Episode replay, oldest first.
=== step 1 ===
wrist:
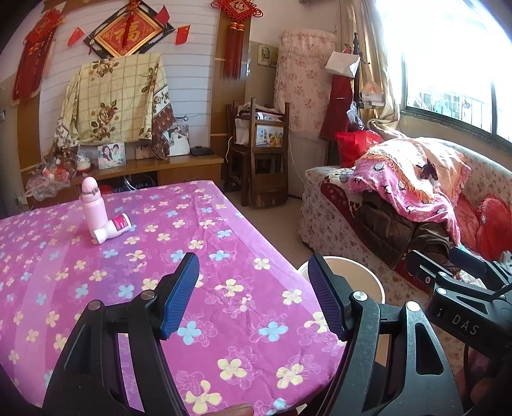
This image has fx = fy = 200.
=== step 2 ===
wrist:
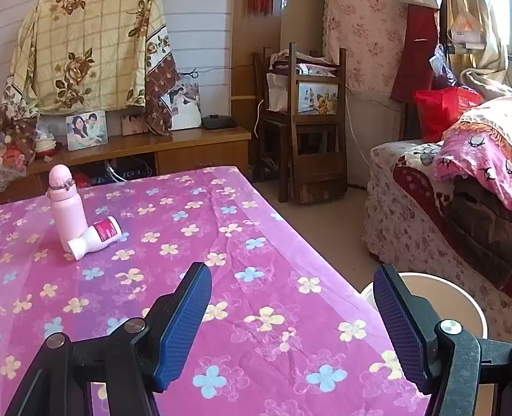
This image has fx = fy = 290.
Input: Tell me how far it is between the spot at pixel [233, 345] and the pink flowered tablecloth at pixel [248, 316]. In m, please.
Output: 0.06 m
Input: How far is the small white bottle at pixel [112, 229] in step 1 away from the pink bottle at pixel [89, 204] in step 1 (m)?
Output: 0.09 m
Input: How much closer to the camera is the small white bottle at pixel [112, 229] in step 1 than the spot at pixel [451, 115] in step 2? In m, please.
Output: 0.49 m
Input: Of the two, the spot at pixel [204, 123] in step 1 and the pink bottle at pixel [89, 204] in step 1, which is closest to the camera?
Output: the pink bottle at pixel [89, 204] in step 1
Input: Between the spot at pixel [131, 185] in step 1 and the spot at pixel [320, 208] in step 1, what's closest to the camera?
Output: the spot at pixel [320, 208] in step 1
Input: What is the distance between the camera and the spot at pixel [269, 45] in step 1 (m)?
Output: 1.62 m
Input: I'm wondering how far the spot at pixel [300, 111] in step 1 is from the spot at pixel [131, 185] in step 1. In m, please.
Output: 1.60 m
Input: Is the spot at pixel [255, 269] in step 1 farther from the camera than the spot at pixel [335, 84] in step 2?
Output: no
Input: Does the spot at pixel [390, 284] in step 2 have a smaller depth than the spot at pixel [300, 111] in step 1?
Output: yes
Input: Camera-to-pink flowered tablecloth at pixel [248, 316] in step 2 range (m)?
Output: 0.38 m
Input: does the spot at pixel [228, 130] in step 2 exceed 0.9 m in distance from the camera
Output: yes
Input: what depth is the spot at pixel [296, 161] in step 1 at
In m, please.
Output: 1.76 m
